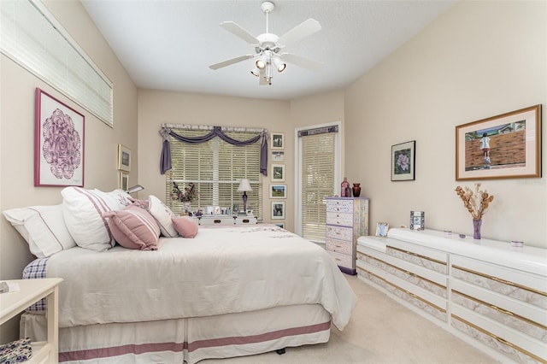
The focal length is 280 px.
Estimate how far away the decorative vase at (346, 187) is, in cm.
436.7
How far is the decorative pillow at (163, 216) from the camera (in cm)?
255.9
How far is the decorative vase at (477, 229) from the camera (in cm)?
235.4
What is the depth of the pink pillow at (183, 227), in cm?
261.1
